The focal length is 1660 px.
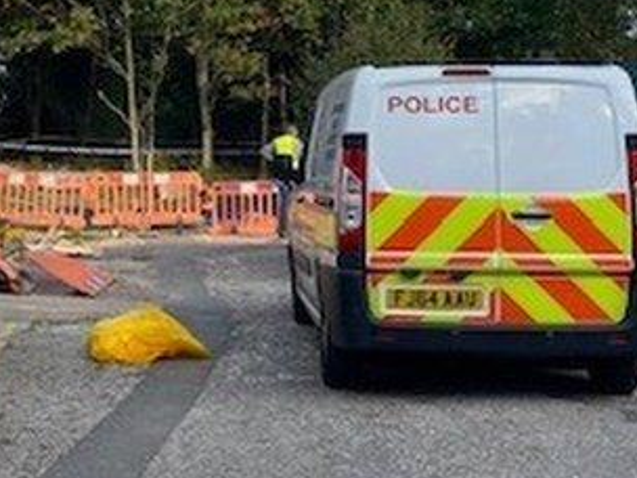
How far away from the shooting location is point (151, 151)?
41.7m

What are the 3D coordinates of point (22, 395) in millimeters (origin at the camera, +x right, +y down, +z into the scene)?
(-1924, 1018, 10673)

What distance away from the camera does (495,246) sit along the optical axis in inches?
402

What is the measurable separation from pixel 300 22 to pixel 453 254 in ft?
104

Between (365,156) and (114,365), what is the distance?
2.85m

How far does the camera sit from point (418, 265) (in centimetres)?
1017

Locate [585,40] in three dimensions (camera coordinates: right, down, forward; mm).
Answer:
(7251, -5435, 46306)

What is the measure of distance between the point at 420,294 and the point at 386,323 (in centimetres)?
27

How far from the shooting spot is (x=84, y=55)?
4600cm

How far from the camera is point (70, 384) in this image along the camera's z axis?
36.6 feet

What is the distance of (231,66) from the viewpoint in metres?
40.7

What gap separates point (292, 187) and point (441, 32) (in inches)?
1166

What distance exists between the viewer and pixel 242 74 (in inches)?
1634

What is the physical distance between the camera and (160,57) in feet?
132

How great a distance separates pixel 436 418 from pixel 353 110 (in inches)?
82.8

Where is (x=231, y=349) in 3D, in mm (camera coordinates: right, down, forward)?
(-688, 864, 13068)

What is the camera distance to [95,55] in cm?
4264
